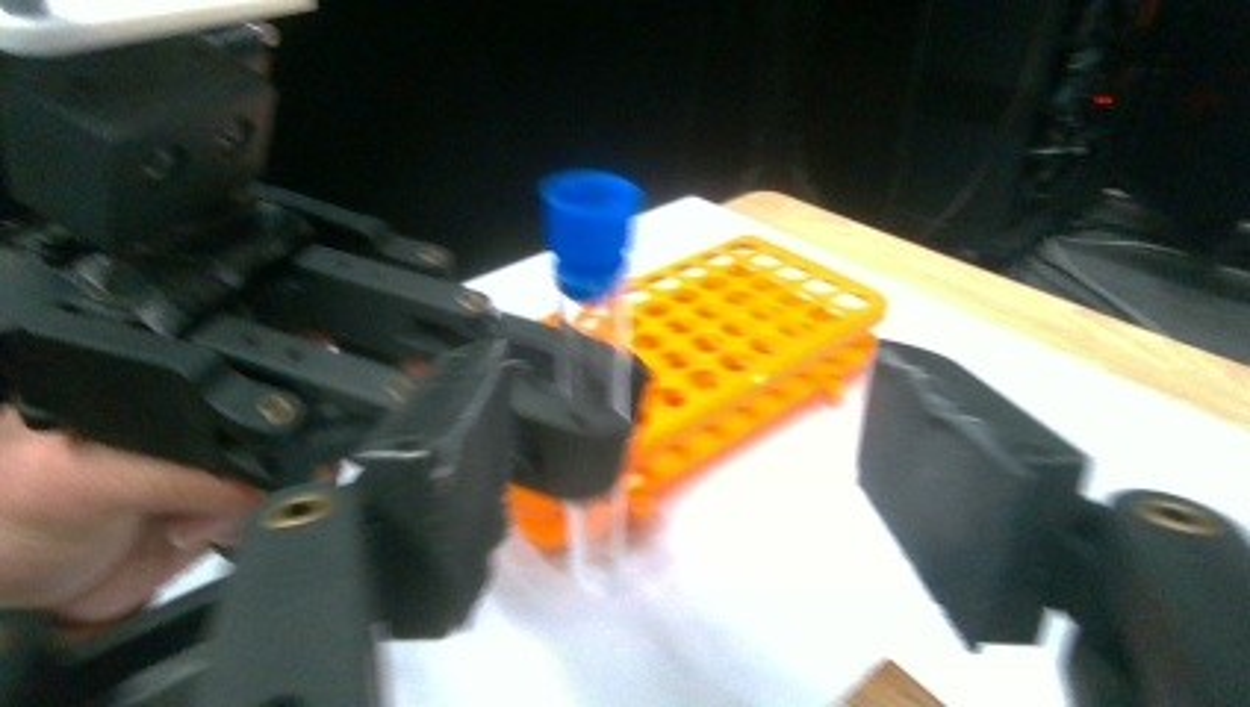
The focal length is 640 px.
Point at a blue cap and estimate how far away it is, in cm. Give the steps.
Position in the image: (591, 198)
Edge pixels: (591, 172), (591, 299)
Size in pixels = 299 - 172 = 127 px
Real size ≈ 2.3 cm
Distance from the camera = focal length * real size / size in pixels = 640 * 2.3 / 127 = 11.6 cm
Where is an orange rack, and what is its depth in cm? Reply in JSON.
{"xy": [753, 319], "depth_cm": 35.9}
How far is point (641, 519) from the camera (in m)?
0.314
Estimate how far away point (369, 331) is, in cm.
16.6
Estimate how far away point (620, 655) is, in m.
0.259
